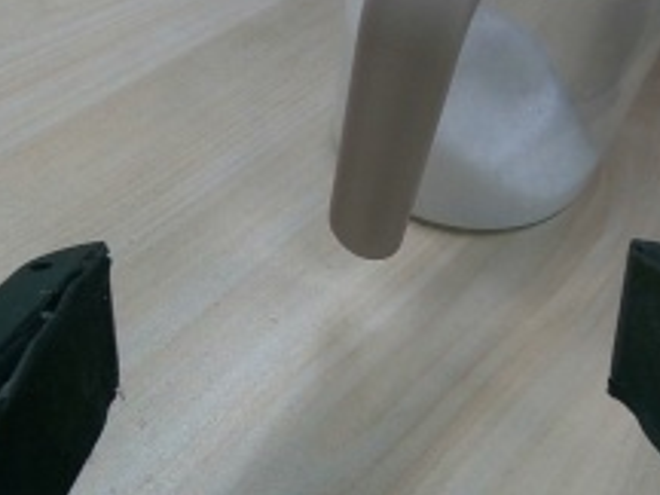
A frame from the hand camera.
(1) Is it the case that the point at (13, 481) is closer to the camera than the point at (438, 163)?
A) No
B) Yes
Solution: B)
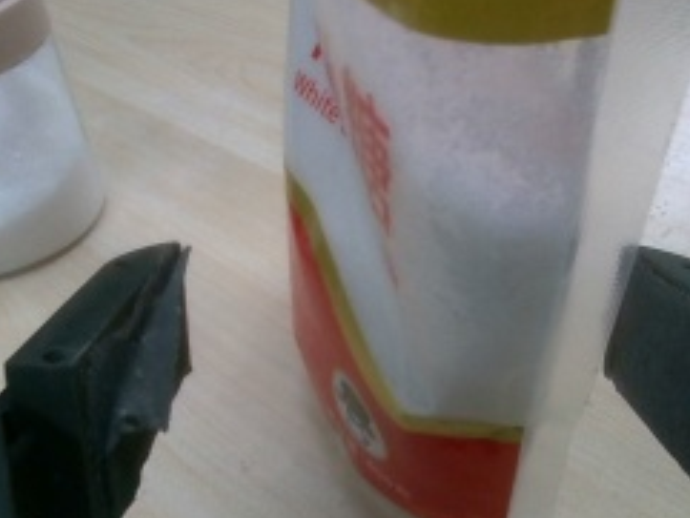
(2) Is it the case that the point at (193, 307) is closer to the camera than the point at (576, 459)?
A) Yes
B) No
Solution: B)
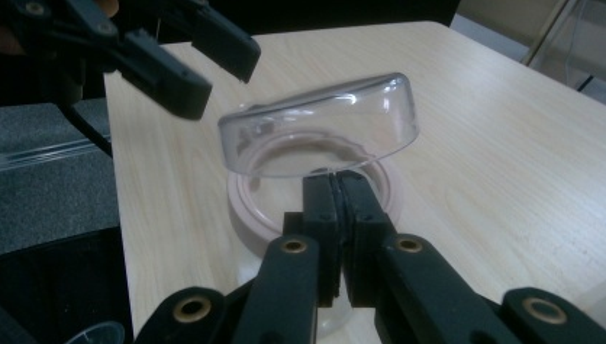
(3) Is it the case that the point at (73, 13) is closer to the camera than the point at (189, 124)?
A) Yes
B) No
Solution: A)
